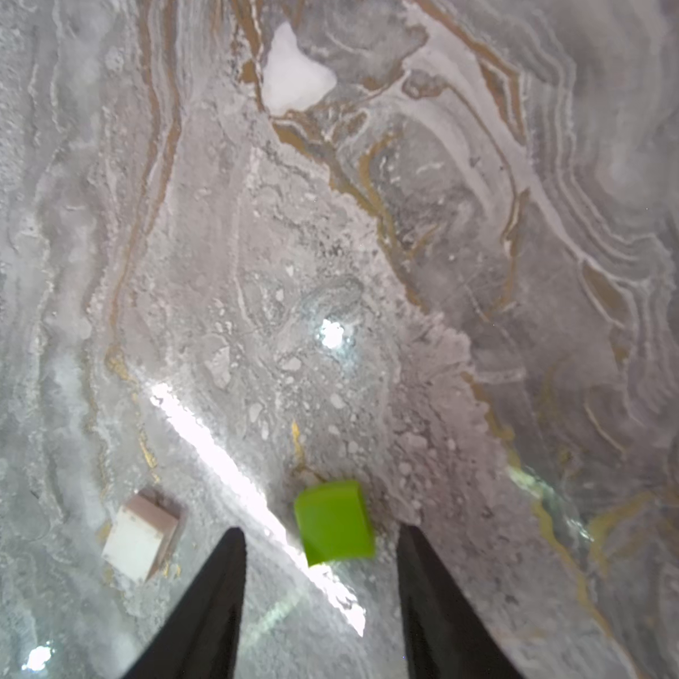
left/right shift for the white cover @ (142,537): Left by 5.1 cm.
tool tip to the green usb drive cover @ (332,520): 0.7 cm.
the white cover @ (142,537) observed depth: 11.0 cm.
